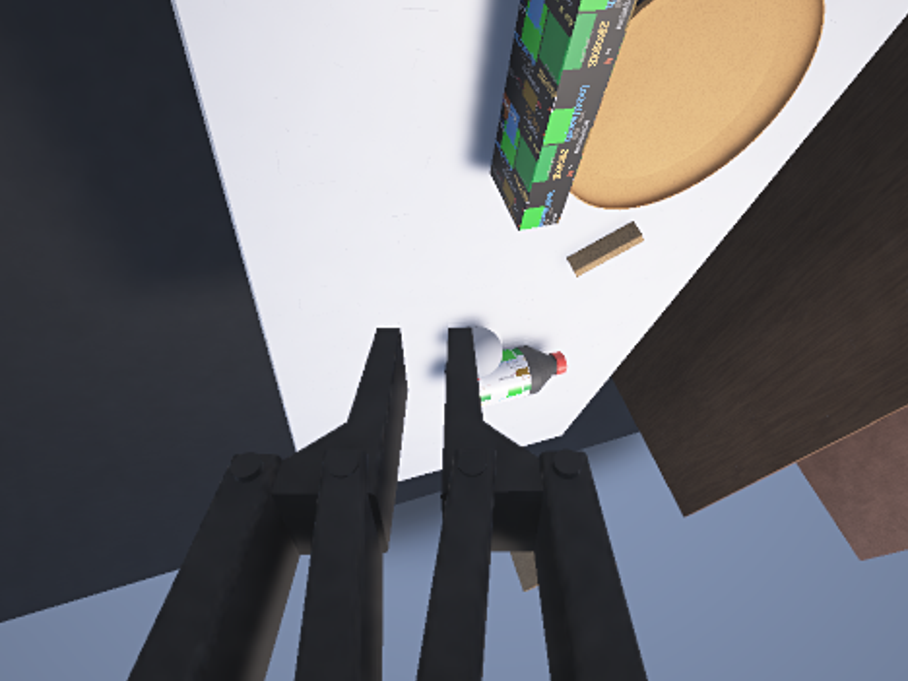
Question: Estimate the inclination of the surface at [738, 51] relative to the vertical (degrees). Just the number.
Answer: 90

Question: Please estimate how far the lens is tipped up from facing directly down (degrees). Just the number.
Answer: 62

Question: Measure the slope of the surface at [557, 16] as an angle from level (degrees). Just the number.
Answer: 90

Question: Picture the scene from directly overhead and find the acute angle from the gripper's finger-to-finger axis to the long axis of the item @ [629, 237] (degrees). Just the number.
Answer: 26

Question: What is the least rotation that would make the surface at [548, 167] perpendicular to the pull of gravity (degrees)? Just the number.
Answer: 1

